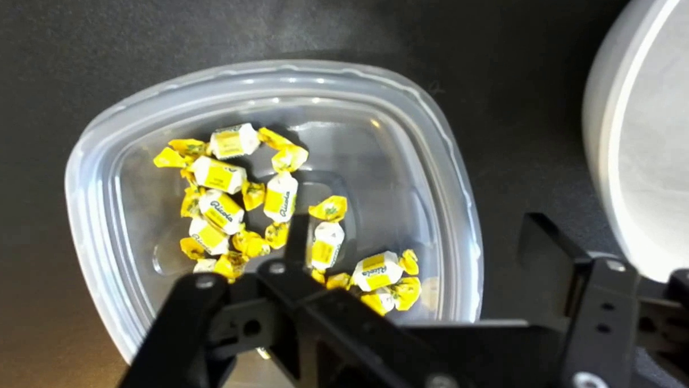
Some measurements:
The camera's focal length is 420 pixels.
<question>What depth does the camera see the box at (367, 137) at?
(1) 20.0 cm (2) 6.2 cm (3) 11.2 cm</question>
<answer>(1)</answer>
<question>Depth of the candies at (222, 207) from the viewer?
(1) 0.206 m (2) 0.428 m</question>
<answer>(1)</answer>
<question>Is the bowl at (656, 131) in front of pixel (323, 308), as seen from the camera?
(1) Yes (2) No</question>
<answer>(2)</answer>
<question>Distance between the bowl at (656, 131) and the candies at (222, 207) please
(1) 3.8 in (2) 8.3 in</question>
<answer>(2)</answer>
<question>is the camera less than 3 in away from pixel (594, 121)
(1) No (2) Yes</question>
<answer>(1)</answer>
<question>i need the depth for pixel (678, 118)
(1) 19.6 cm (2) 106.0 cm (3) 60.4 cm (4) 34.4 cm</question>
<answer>(1)</answer>
